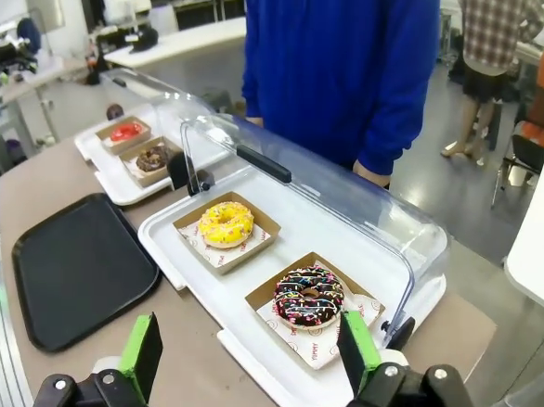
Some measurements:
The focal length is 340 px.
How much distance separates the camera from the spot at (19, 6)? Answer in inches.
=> 133.4 inches
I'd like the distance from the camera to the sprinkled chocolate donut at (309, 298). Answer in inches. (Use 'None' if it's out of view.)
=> 16.7 inches
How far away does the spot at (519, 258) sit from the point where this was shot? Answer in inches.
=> 19.1 inches
